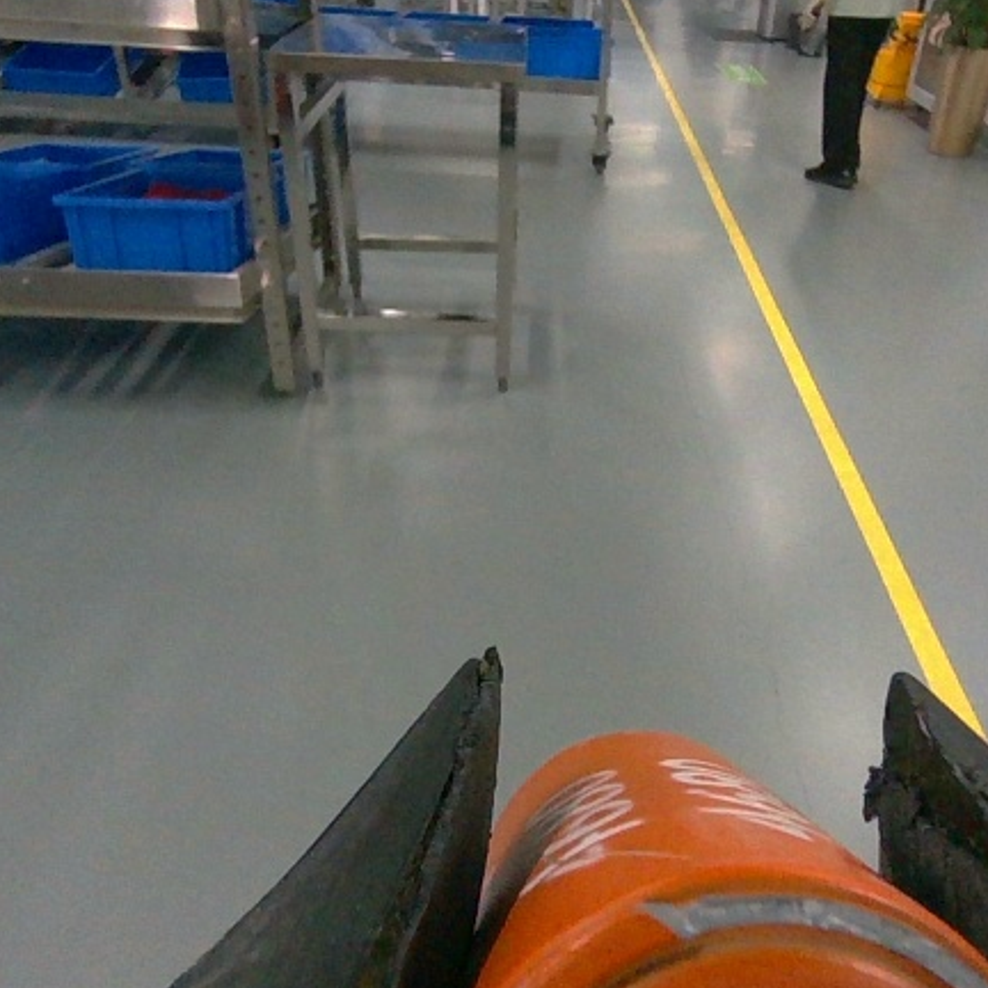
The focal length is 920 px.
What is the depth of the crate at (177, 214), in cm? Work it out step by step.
True size: about 35.4 cm
Opposite edges: (70, 226), (245, 207)
Size in pixels = sqrt((245 - 70)^2 + (226 - 207)^2) = 176 px
Depth = focal length * true size / size in pixels = 920 * 35.4 / 176 = 185.0 cm
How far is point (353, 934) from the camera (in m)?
0.062
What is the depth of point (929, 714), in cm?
8.7
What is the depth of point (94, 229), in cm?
191.4
